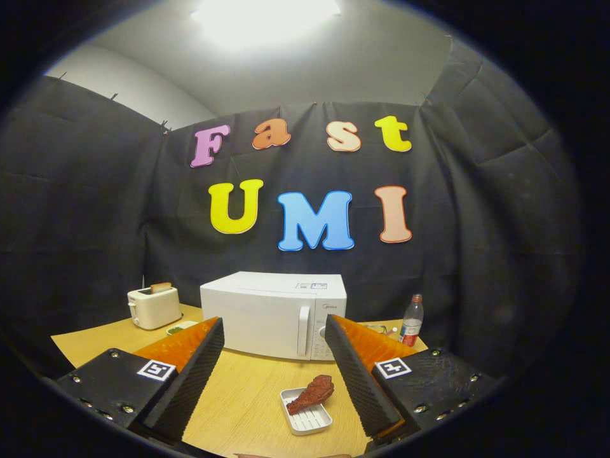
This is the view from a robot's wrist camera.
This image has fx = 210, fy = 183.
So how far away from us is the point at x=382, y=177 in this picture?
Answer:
Close to 94.0 cm.
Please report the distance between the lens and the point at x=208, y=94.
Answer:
Close to 187.2 cm.
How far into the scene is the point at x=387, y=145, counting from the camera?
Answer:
96.5 cm or so.
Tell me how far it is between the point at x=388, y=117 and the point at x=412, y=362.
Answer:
Approximately 131.1 cm.
